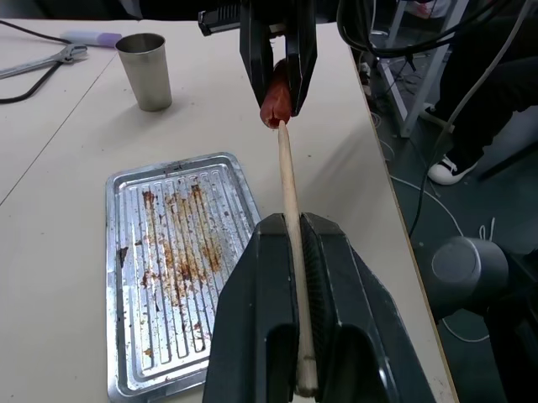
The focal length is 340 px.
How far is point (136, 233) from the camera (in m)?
0.301
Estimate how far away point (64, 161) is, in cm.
37.9
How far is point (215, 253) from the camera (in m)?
0.289
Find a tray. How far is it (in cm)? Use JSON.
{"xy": [183, 217], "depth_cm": 31.6}
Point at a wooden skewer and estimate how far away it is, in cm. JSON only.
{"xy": [307, 374], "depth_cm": 6.7}
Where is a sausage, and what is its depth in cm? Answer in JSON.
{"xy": [275, 109], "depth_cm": 15.1}
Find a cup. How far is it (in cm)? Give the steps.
Position in the image: (140, 50)
Edge pixels: (129, 78), (165, 64)
Size in the image = √((165 − 129)² + (78 − 64)²) = 39 px
Physical size ≈ 5.0 cm
Depth = focal length × physical size / size in the image = 340 × 5.0 / 39 = 43.6 cm
